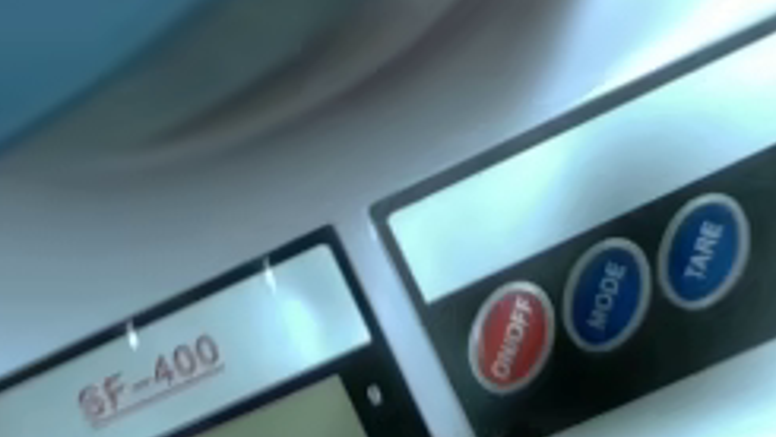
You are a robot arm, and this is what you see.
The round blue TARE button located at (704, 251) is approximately 11mm in width.
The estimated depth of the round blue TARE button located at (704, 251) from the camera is 138mm.
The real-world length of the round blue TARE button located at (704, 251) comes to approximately 16mm.
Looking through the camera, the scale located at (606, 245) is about 140mm away.
